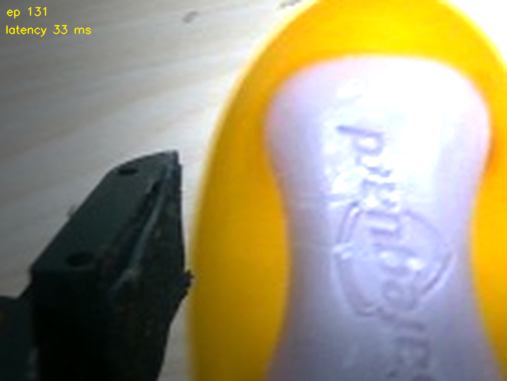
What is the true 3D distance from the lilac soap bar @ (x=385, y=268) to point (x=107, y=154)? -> Approx. 10.3 centimeters
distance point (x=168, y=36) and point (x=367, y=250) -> Approx. 10.6 centimeters
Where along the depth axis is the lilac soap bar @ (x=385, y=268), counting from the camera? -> Approx. 12.6 centimeters
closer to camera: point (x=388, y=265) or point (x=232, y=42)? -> Point (x=388, y=265)
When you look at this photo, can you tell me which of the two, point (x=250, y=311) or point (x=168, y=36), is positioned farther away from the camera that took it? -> Point (x=168, y=36)
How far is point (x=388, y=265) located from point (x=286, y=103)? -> Approx. 4.0 centimeters
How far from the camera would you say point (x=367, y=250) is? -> Approx. 12.7 centimeters
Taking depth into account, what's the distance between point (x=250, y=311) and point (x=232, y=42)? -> Approx. 9.3 centimeters
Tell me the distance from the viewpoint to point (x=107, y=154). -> Approx. 19.6 centimeters
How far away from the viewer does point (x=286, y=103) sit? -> Approx. 13.6 centimeters
